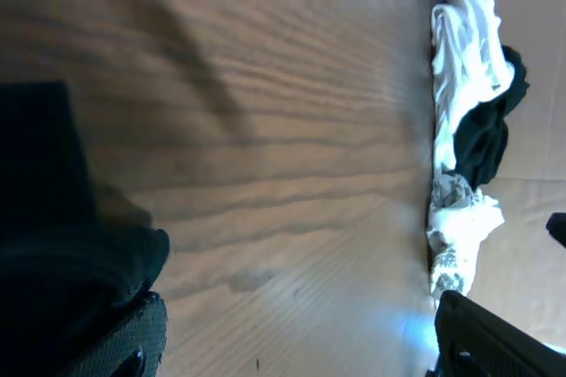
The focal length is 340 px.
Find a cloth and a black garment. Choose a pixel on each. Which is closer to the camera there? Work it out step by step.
Cloth: at (474, 72), depth ~ 40.6 cm
Black garment: at (481, 136), depth ~ 51.5 cm
Depths: 40.6 < 51.5
Closer: cloth
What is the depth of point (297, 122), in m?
0.166
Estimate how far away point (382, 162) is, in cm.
28.7
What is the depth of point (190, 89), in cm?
10.9
